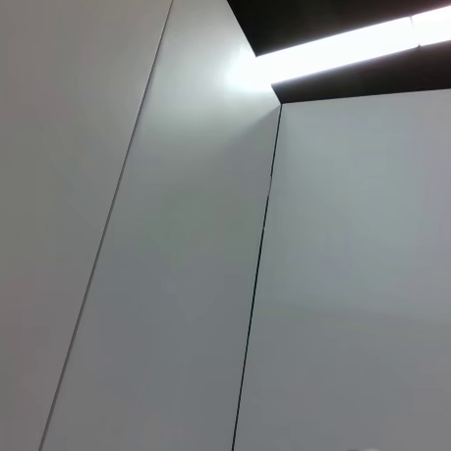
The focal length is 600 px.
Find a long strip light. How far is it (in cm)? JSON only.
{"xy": [450, 23], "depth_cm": 194.5}
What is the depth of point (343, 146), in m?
1.079
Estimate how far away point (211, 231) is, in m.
0.883
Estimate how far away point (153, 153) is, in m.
0.746
